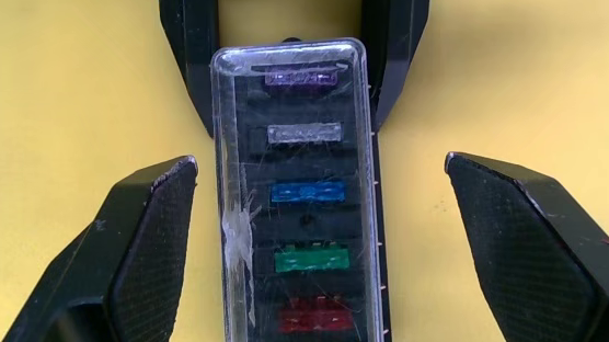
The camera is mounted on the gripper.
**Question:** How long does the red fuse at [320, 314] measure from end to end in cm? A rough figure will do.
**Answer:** 2 centimetres

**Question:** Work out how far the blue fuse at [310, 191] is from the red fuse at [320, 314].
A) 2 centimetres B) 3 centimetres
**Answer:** B)

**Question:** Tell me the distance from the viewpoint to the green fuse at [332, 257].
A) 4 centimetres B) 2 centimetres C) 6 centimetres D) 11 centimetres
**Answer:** D)

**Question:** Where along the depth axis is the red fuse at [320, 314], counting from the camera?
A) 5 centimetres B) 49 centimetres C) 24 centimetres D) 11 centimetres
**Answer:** D)

